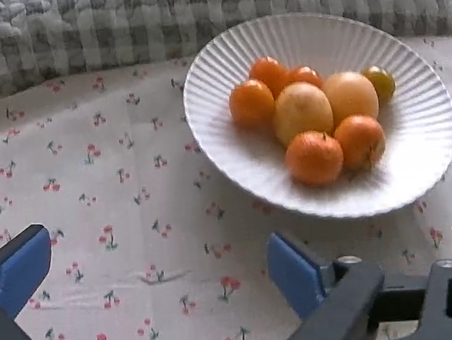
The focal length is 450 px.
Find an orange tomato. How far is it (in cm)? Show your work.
Position in the image: (251, 101)
Opposite edges: (251, 80), (251, 128)
Span in pixels = 128 − 80 = 48 px
Actual span ≈ 3.4 cm
Depth = focal length × actual span / span in pixels = 450 × 3.4 / 48 = 31.9 cm
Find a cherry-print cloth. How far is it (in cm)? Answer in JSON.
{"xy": [157, 254], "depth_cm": 29.5}
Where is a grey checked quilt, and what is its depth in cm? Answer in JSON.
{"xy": [56, 5], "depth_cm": 40.2}
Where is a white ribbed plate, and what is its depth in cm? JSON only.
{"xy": [420, 125], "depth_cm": 30.7}
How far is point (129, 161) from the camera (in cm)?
35.2
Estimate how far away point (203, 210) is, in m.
0.315
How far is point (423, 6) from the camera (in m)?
0.416
